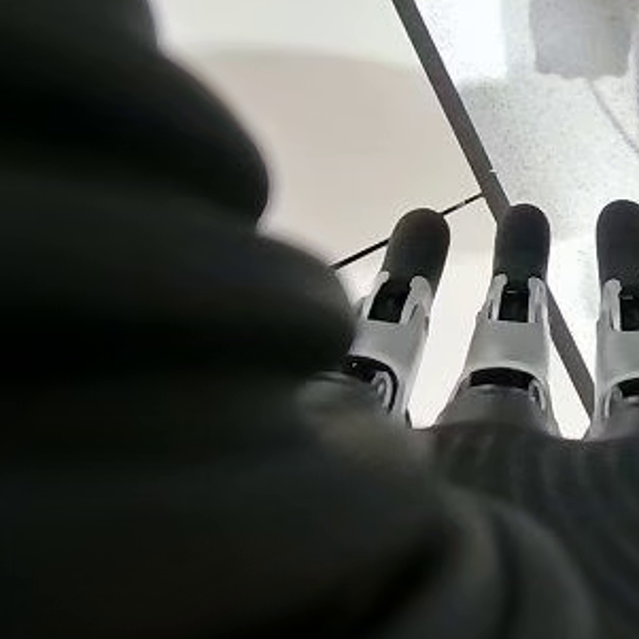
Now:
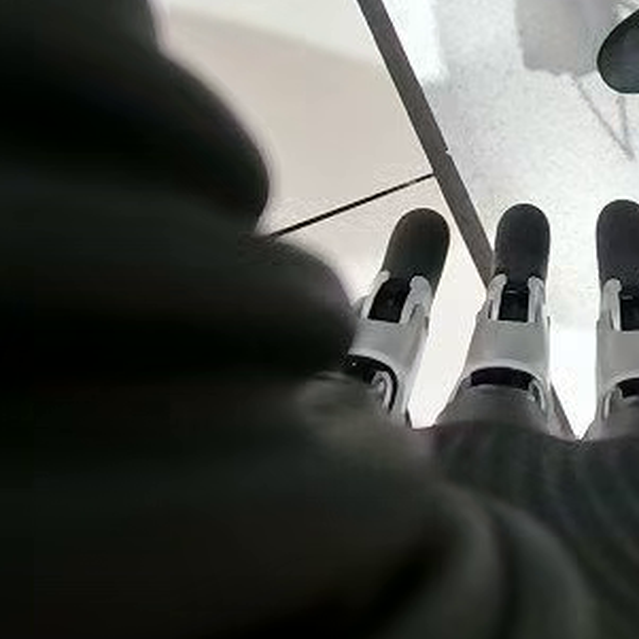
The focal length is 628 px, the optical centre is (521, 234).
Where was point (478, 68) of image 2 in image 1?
[521, 86]
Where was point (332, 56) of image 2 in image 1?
[380, 79]
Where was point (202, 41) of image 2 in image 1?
[261, 70]
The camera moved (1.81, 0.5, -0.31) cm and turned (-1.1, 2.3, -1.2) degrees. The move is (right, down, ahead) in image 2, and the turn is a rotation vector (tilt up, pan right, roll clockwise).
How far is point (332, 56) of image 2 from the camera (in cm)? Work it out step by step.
In image 1: (380, 79)
Lens distortion: small
Without the rotation = (380, 79) rotated by (1.1, -2.3, 1.2) degrees = (356, 61)
Disparity in x = 356 − 332 = 24 px
Pixels from centre = 356 − 521 = -165 px
Depth = (focal length × move right − pixels from centre × move ahead) / disparity = (628 × 1.81 − (-165) × (-0.31)) / 24 = (1136.68 − 51.15) / 24 = 1085.53 / 24 = 45.2 cm
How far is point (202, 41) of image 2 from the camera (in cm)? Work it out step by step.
In image 1: (261, 70)
Lens distortion: small
Without the rotation = (261, 70) rotated by (1.1, -2.3, 1.2) degrees = (233, 48)
Disparity in x = 233 − 202 = 31 px
Pixels from centre = 233 − 521 = -288 px
Depth = (focal length × move right − pixels from centre × move ahead) / disparity = (628 × 1.81 − (-288) × (-0.31)) / 31 = (1136.68 − 89.28) / 31 = 1047.4 / 31 = 33.8 cm
